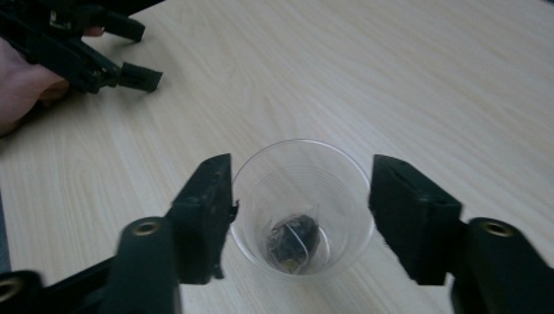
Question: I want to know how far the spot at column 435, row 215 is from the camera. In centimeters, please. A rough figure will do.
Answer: The estimated depth of the spot at column 435, row 215 from the camera is 7 centimeters.

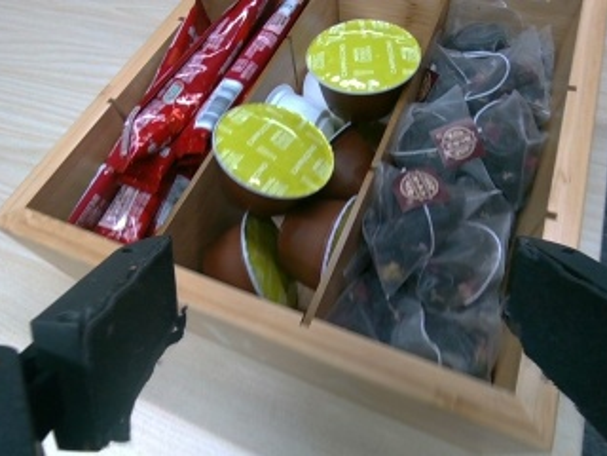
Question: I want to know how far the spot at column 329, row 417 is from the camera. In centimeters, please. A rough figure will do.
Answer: The estimated depth of the spot at column 329, row 417 from the camera is 20 centimeters.

